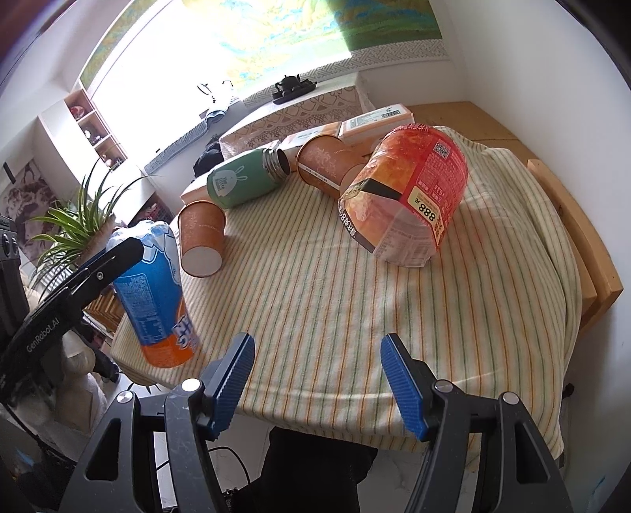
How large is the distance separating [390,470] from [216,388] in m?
0.805

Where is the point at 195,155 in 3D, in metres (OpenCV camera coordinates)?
(-1.095, -1.067, 1.814)

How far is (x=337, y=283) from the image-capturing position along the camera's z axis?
0.684ft

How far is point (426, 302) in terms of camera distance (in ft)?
0.524

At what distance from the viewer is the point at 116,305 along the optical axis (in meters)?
0.436

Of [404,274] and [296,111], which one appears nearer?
[404,274]

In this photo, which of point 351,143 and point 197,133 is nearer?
point 351,143

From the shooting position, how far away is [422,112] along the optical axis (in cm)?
112.7

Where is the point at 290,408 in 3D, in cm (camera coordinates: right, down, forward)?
(-1.9, 9.6, 15.4)

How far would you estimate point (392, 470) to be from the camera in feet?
1.820

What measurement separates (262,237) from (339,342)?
0.573 ft

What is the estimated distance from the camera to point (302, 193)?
1.072 ft

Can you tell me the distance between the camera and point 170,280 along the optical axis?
0.165 meters

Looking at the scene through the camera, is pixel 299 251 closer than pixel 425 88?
Yes

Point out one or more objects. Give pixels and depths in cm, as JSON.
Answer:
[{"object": "striped tablecloth", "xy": [315, 284], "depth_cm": 21.7}, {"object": "red-labelled cup", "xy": [406, 197], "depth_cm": 13.2}]

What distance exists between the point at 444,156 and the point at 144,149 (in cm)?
311.4

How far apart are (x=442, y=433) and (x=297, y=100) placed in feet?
3.847

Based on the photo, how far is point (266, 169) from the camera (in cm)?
31.7
